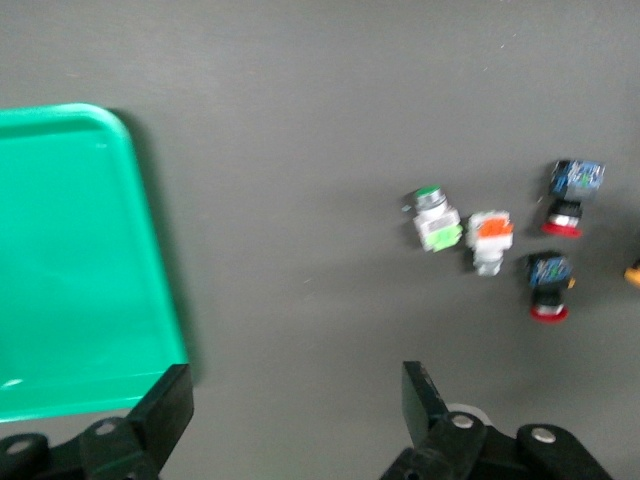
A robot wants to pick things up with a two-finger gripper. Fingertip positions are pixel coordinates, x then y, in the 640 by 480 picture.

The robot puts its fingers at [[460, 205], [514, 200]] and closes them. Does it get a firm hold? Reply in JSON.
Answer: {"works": false, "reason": "slips"}

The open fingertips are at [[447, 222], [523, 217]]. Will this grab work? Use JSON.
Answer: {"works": false, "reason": "blocked"}

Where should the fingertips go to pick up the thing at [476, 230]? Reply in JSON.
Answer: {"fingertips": [[453, 244], [515, 233]]}

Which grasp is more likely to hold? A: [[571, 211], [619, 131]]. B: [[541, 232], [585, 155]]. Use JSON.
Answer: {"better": "B", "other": "finger_hits_object"}

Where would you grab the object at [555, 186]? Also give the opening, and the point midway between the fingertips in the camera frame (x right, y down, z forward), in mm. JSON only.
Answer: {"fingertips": [[543, 233], [583, 154]], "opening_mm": 90, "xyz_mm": [258, -52, 413]}

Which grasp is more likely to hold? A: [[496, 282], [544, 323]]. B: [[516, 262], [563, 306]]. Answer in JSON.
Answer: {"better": "B", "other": "slips"}

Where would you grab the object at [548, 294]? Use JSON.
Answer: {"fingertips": [[510, 280], [575, 274]]}

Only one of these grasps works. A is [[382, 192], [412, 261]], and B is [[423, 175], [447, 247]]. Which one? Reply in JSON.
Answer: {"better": "B", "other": "misses"}

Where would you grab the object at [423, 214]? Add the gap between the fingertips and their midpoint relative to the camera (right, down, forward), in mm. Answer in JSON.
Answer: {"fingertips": [[404, 221], [459, 208]], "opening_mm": 60, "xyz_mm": [116, -32, 413]}

